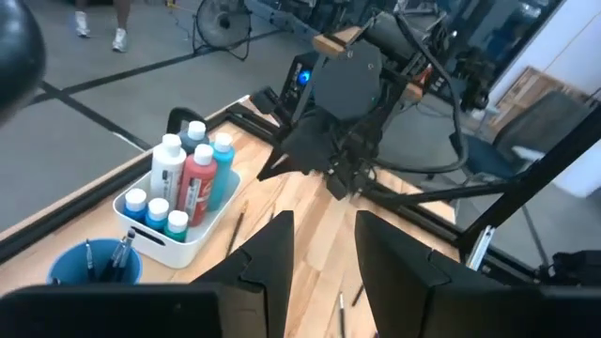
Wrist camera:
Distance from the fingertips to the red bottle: 0.41 meters.
